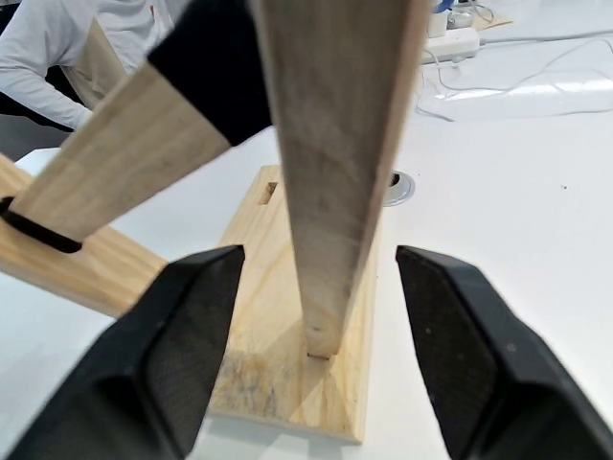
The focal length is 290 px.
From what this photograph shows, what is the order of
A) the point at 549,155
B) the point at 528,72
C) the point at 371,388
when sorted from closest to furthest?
1. the point at 371,388
2. the point at 549,155
3. the point at 528,72

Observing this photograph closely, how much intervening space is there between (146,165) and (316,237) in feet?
0.162

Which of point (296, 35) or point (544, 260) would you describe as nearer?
point (296, 35)

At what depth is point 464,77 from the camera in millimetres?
459

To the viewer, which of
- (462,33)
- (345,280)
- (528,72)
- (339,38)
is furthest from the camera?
(462,33)

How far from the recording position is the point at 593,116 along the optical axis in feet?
1.032

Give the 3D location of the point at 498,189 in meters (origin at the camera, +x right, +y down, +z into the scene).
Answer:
(0.171, -0.050, 0.267)

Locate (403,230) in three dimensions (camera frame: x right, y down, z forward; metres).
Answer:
(0.081, -0.012, 0.256)

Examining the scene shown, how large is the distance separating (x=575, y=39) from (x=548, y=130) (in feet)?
1.108

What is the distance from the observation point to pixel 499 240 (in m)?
0.227

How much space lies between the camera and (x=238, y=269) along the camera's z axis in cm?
9.5

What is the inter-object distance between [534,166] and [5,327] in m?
0.535

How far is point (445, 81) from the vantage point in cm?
46.2

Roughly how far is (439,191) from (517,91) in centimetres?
24.3

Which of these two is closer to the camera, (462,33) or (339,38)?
(339,38)

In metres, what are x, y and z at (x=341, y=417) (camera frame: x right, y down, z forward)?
(0.014, 0.080, 0.135)

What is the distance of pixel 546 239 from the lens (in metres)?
0.218

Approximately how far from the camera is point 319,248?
0.072 metres

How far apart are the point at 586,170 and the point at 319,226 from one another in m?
0.320

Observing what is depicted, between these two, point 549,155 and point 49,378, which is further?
point 549,155

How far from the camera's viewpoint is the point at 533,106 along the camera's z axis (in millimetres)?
354

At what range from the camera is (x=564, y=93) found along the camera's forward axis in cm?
36.2

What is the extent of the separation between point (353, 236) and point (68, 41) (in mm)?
1179
